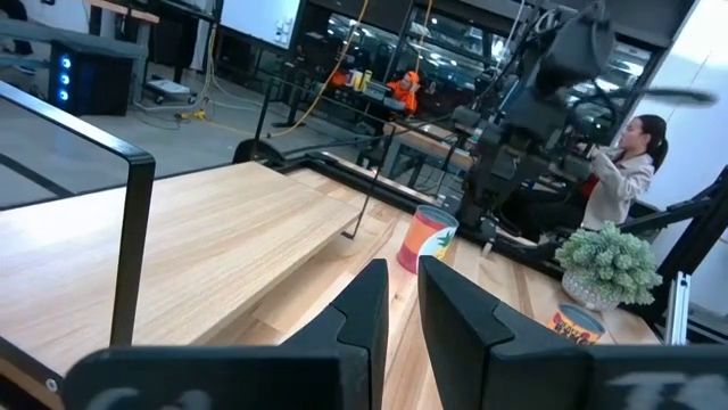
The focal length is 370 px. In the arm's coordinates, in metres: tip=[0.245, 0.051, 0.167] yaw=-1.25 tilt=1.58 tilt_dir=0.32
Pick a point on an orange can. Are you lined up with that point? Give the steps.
Orange can: at (433, 227)
Spot straight below the gripper: below the image
Gap right in the image ≈ 0.123 m
Gap up in the image ≈ 0.372 m
Image right, in the arm's axes = (cos(yaw), sin(yaw)) = (cos(-1.25), sin(-1.25)) = (0.315, -0.949)
Image up, in the arm's axes = (-sin(yaw), cos(yaw)) = (0.949, 0.315)
Move = gap right × image right + gap up × image up = 0.123 × (0.315, -0.949) + 0.372 × (0.949, 0.315) = (0.392, 0.000) m
New position = tip + move = (0.245, 0.051) + (0.392, 0.000) = (0.637, 0.051) m
Distance to move = √(0.392² + 0.000²) = 0.392 m
Lined up (within 0.02 m)? 0.392 ≥ 0.02, so no
